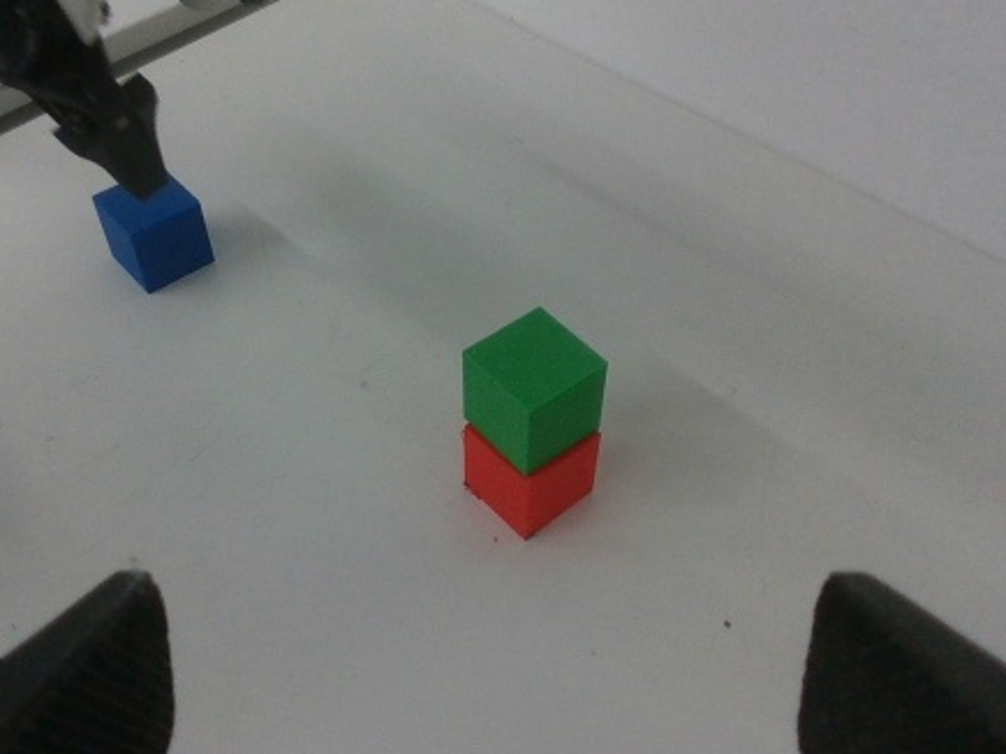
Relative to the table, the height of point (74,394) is 0.0 inches.
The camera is 18.8 inches above the table.
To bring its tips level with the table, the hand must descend 14.4 inches.
